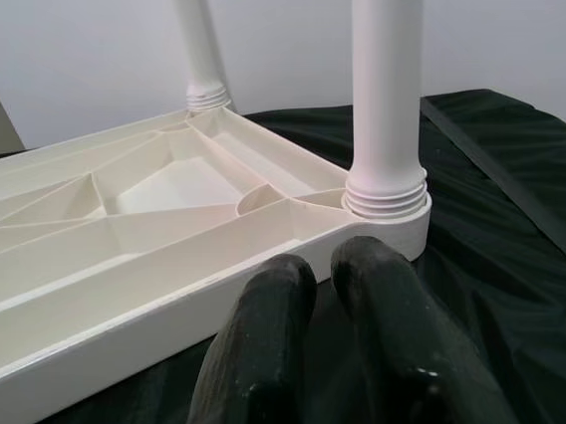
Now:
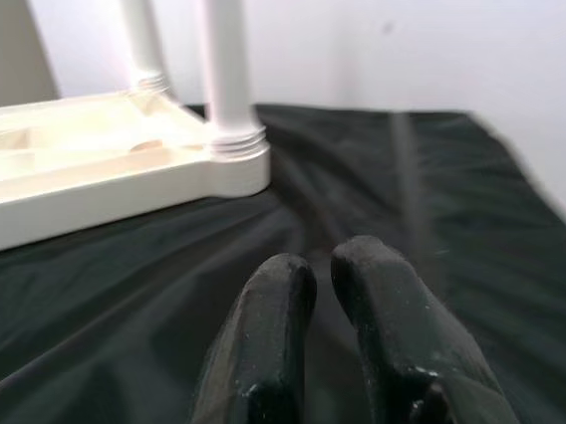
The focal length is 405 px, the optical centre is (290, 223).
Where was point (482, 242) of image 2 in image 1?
out of view
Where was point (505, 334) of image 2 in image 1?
out of view
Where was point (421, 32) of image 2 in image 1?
[442, 11]
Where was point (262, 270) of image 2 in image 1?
on the gripper
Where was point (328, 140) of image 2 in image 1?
hidden
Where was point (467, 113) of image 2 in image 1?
[496, 95]
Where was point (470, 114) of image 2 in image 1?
[499, 95]
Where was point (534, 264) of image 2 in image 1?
out of view
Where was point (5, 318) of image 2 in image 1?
out of view
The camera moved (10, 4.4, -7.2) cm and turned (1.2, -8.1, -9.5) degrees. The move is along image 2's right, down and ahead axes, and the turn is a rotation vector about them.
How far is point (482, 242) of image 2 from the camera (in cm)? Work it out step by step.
Same point in image 1: out of view, so can't triangulate
Estimated depth ≈ 26.7 cm
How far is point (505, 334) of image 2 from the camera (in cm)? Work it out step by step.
Same point in image 1: out of view, so can't triangulate
Estimated depth ≈ 19.4 cm
